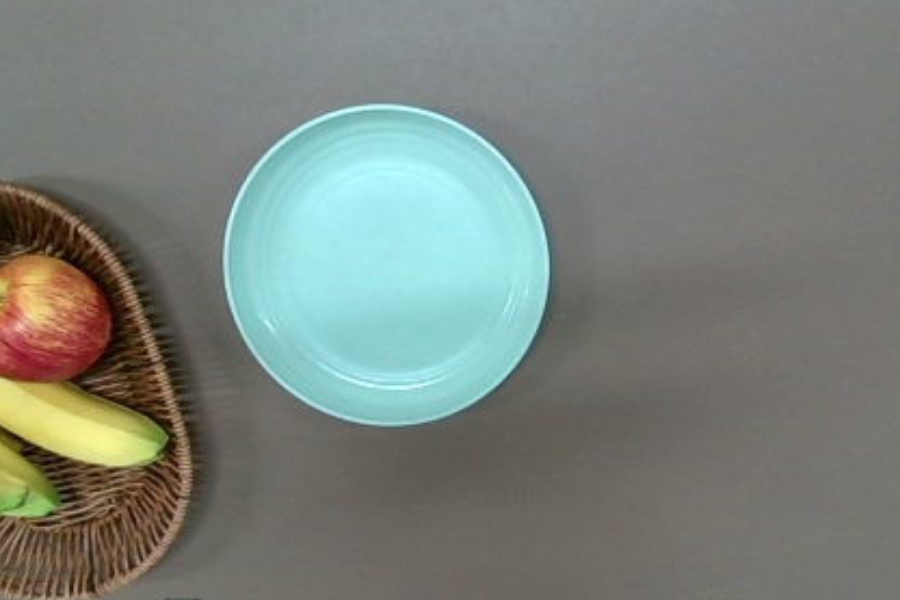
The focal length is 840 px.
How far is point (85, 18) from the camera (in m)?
0.501
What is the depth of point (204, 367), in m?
0.548
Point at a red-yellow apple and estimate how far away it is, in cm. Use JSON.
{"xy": [35, 317], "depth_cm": 46.2}
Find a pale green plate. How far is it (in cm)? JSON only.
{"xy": [386, 263], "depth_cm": 53.0}
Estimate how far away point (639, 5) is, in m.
0.501
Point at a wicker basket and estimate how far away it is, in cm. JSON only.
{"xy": [113, 523], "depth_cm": 55.1}
